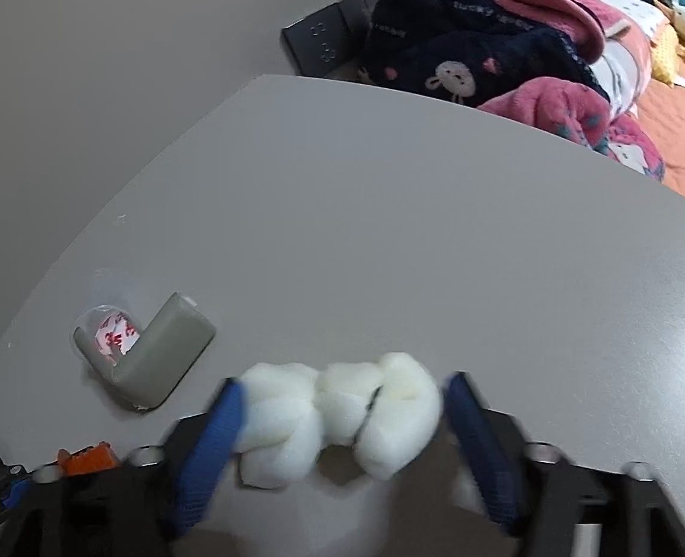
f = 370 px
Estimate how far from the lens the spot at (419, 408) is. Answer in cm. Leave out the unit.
10

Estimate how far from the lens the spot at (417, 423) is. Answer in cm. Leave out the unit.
10

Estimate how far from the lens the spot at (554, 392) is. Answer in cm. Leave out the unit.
11

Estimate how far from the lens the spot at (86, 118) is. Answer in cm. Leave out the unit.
26

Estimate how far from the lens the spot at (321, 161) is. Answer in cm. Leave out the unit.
22

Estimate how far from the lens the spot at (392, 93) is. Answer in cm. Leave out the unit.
24

